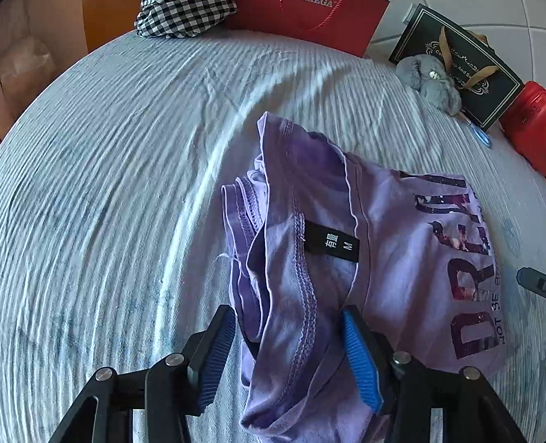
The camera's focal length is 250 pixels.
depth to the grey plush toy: 349mm.
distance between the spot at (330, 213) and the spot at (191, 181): 104mm.
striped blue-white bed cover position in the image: (105, 173)
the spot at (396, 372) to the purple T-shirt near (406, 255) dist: 101mm.
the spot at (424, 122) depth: 316mm.
